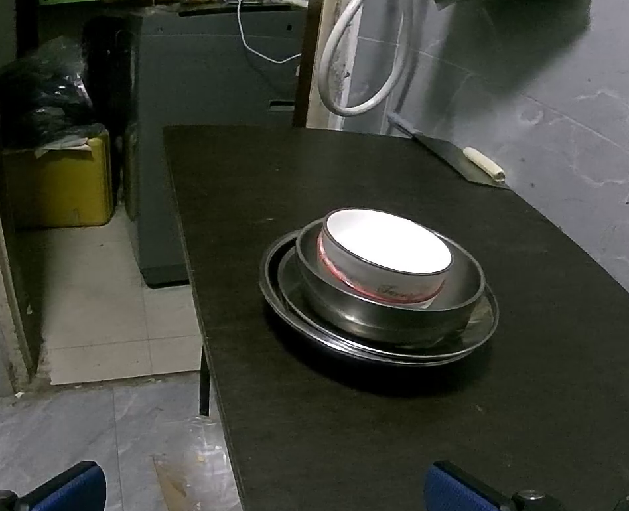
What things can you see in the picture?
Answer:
A stack of bowls and plates on a dark table, a flat blade with a pale handle, a grey hose, a yellow container, a black plastic bag and a tiled floor.
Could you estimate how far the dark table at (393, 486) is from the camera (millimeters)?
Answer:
233
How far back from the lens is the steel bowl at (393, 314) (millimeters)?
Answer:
273
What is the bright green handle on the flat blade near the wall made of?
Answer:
The handle isn't bright green; it's a pale cream colour, and its material isn't clear.
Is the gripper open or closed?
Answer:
Wide open
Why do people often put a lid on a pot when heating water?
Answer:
To keep heat in so it boils faster
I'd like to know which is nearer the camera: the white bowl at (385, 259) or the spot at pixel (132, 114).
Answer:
white bowl at (385, 259)
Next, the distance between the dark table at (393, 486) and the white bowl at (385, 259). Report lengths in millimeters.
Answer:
128
